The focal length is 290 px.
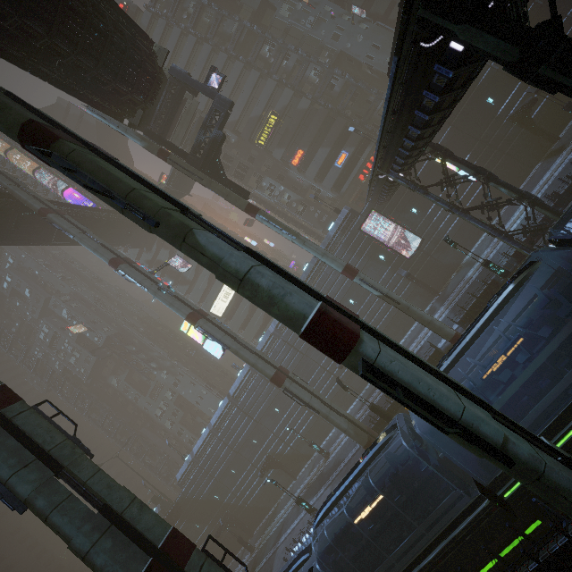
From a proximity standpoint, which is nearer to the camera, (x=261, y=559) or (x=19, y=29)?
(x=19, y=29)

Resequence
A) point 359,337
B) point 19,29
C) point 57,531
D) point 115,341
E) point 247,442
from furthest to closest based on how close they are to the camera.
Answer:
point 115,341
point 247,442
point 19,29
point 57,531
point 359,337

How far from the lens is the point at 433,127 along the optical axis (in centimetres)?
1137

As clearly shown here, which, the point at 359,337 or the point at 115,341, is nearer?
the point at 359,337

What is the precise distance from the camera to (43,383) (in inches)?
2576

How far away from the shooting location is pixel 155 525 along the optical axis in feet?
34.1

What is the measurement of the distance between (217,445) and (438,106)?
45.2 m

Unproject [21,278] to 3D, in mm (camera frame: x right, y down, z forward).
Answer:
(-58402, -1674, 63031)

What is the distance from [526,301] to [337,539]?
16.8m

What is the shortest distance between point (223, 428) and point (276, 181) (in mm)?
38494

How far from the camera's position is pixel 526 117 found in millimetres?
26703

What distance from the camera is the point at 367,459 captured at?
38.9 feet

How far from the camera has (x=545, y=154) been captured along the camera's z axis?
27844mm

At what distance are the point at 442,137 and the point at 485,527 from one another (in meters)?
32.4

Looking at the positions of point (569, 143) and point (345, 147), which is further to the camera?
point (345, 147)

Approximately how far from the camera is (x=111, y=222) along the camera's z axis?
134ft

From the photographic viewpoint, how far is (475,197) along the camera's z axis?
1169 inches

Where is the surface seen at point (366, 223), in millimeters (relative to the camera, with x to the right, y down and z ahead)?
(9191, -7059, 32500)

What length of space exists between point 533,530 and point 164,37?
66.2m

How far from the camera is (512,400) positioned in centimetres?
1166

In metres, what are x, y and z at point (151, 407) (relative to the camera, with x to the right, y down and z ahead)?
(-28.59, 25.74, 60.78)

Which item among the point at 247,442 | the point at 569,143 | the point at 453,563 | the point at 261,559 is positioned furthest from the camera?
the point at 247,442

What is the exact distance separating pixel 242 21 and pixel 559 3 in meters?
38.7
